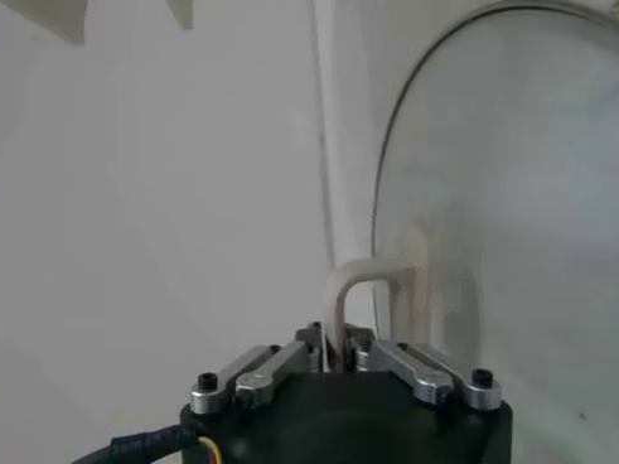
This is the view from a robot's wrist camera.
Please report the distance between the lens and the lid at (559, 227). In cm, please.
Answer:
about 14.0 cm
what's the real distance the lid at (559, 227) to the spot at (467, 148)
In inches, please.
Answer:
about 2.5 in
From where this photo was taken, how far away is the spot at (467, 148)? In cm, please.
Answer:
about 18.9 cm
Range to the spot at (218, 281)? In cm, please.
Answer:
about 51.9 cm
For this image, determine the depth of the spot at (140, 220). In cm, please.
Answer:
about 49.7 cm
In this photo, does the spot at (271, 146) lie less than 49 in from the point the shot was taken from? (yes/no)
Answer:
yes
